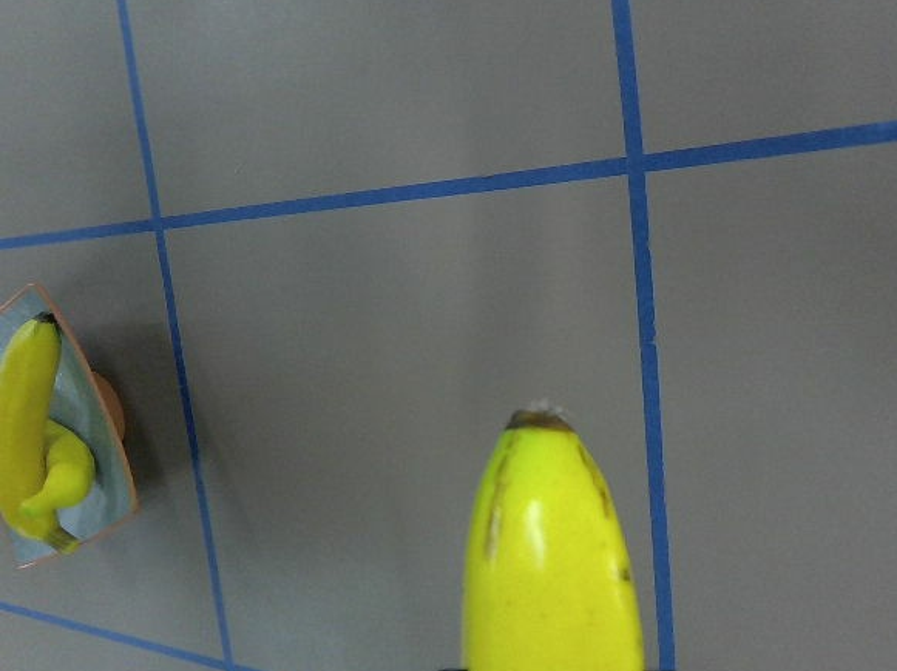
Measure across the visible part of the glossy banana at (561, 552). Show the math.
True size ≈ 3.3 cm
Opposite edges: (467, 552), (626, 552)
Size in the image = 626 - 467 = 159 px
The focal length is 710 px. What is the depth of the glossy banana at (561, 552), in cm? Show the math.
Depth = focal length * true size / size in the image = 710 * 3.3 / 159 = 14.7 cm
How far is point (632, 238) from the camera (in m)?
0.42
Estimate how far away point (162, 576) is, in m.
0.66
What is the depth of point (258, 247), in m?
0.54
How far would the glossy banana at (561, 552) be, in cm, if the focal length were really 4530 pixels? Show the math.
Depth = focal length * true size / size in the image = 4530 * 3.3 / 159 = 94.0 cm
